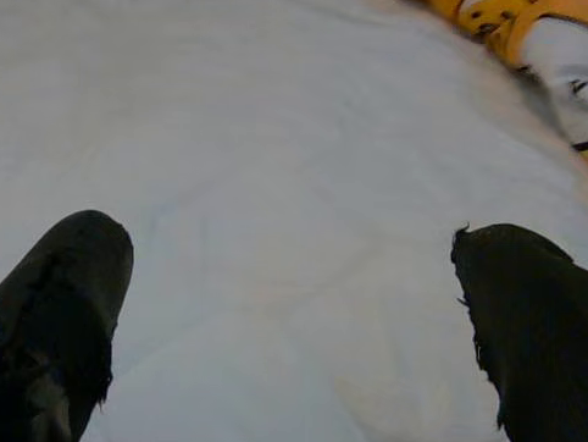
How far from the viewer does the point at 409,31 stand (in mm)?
549

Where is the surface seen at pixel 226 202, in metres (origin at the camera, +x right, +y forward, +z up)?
(-0.048, 0.346, 0.013)

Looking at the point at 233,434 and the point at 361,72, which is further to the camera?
the point at 361,72

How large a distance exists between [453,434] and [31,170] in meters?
0.34

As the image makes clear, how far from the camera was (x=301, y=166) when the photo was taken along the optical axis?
1.226 ft

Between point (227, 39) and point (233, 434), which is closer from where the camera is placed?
point (233, 434)

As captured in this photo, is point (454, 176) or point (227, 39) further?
point (227, 39)

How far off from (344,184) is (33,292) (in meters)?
0.30

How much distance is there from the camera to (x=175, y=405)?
252 mm

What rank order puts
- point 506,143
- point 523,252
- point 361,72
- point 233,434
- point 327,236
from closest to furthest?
point 523,252 < point 233,434 < point 327,236 < point 506,143 < point 361,72

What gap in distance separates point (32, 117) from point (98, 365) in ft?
1.39

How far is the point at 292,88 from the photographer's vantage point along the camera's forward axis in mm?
461

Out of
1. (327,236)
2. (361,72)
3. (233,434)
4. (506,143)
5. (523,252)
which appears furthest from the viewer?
(361,72)

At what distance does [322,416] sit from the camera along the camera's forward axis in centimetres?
25.2

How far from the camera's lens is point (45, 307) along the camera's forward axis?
67 mm

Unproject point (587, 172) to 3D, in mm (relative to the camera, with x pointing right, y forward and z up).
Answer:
(203, 358, 34)

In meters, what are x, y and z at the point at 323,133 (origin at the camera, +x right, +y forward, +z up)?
(0.024, 0.406, 0.071)

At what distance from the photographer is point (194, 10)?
615 millimetres

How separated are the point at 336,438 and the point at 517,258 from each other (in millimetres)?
188

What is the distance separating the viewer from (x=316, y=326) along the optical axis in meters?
0.28

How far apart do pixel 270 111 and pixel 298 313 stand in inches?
8.24

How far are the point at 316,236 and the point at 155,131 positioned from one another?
17.9cm

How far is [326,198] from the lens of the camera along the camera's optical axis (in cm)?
34.9
